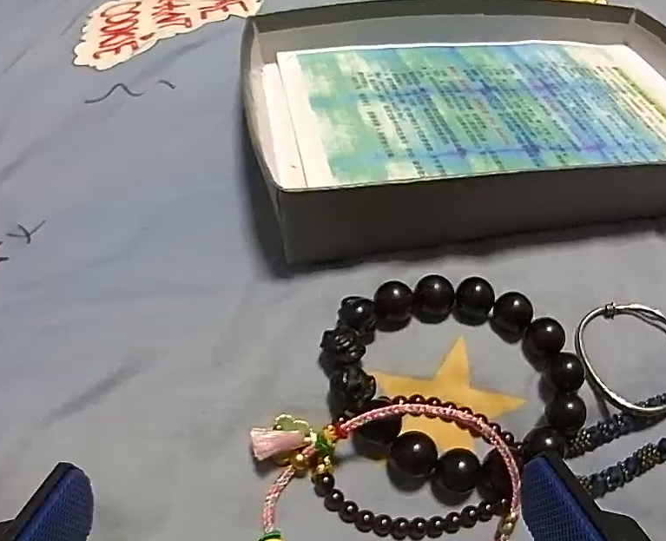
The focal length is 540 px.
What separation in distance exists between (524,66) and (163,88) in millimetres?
231

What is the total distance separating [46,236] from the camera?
0.226 metres

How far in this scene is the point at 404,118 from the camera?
0.903 ft

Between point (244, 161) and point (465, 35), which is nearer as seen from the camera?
point (244, 161)

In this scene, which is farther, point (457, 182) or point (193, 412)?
point (457, 182)

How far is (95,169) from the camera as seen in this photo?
0.846 feet

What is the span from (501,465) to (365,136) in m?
0.173

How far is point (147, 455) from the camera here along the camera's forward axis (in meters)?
0.153

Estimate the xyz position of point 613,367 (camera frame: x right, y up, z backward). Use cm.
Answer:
(10.3, -3.4, -17.5)

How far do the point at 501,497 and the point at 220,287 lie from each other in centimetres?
12.6

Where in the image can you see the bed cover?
(49,229)

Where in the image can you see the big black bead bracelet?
(452, 381)

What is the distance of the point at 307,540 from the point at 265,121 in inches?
7.82

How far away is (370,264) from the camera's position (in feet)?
0.669

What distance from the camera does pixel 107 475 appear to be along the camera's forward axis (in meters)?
0.147

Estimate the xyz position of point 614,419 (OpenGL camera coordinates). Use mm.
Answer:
(99, -50, -164)

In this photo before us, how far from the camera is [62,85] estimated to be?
319 mm

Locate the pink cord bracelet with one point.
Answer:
[379,524]

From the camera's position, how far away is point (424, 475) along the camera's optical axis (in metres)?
0.154

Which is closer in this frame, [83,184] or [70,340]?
[70,340]
